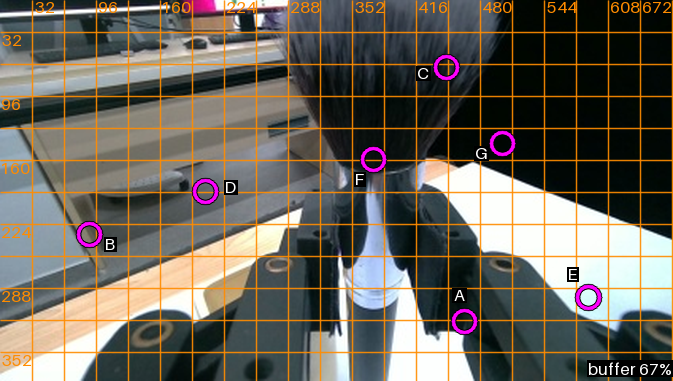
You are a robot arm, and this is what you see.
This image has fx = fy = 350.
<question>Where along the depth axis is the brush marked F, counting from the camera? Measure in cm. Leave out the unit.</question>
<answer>8</answer>
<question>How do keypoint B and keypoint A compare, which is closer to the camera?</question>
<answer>keypoint A</answer>
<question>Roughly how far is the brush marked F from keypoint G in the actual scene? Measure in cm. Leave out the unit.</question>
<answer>141</answer>
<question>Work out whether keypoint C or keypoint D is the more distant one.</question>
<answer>keypoint D</answer>
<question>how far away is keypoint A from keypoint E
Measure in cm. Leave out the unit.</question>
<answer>39</answer>
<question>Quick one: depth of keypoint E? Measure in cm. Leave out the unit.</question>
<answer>37</answer>
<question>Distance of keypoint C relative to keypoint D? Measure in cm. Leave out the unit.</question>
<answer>195</answer>
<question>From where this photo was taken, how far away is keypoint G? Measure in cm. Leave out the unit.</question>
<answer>133</answer>
